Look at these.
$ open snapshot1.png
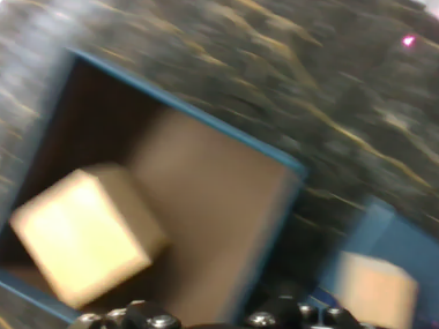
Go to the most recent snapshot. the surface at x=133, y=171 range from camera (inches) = 15
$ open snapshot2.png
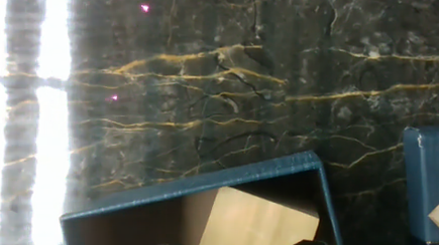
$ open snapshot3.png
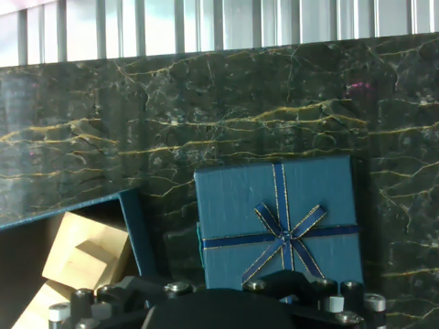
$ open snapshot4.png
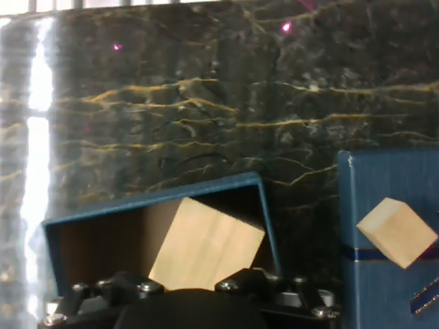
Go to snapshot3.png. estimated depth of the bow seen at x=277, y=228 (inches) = 15
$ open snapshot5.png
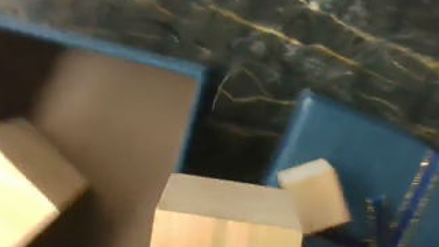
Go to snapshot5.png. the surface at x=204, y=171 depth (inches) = 15
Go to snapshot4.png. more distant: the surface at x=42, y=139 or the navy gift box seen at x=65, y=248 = surface at x=42, y=139
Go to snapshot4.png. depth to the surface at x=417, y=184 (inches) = 11
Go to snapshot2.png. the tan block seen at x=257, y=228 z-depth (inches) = 10
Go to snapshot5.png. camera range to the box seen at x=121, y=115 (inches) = 15
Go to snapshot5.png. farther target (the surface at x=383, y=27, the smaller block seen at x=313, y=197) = surface at x=383, y=27
